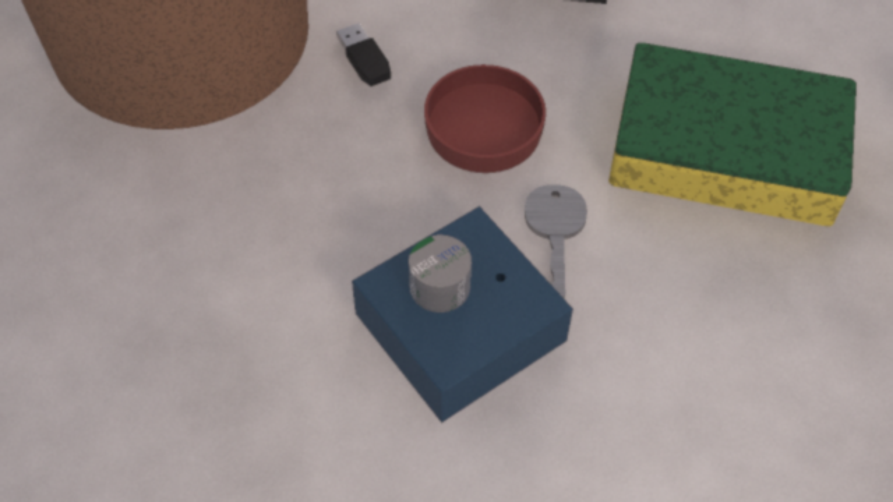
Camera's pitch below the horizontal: 56°
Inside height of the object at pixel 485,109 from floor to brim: 1.0 cm
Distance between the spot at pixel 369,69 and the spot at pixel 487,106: 5.6 cm
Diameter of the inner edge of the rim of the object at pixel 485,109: 5.0 cm
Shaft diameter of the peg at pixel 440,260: 2.3 cm
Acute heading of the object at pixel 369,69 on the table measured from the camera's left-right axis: 62°
